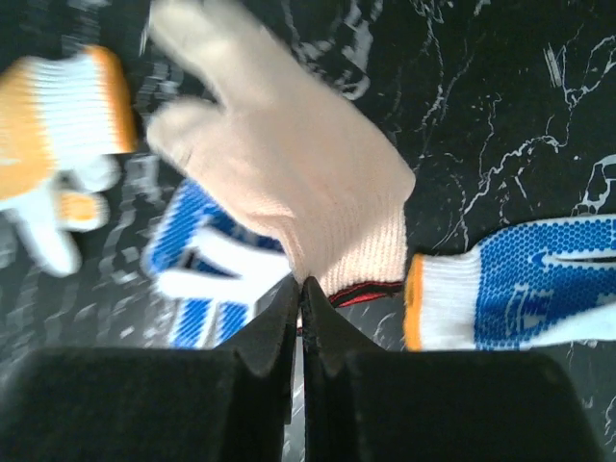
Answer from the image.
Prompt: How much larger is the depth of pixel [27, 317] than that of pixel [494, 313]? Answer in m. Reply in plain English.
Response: My estimate is 0.045 m.

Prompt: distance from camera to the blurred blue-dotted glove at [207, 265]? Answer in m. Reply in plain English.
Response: Approximately 0.284 m.

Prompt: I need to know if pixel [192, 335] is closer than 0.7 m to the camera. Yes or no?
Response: Yes

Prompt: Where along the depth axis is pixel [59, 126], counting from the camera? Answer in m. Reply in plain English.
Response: It's roughly 0.262 m from the lens.

